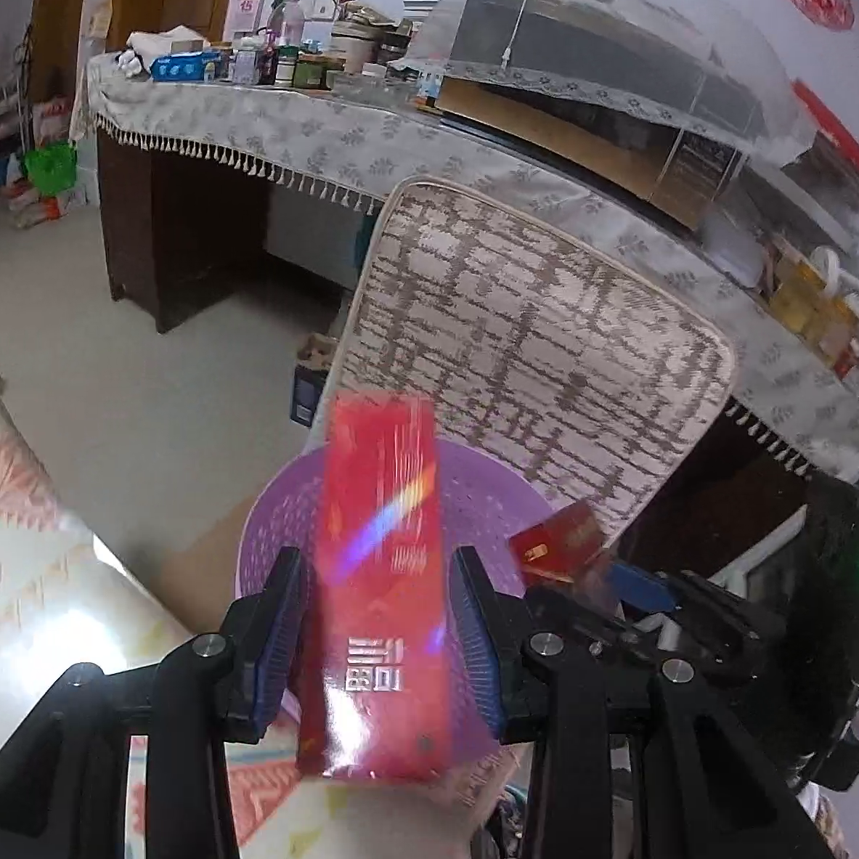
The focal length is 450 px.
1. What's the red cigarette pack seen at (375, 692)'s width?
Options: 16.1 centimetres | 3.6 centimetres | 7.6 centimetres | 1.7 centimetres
3.6 centimetres
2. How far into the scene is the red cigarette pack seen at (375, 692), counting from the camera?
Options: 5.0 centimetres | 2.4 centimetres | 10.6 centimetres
10.6 centimetres
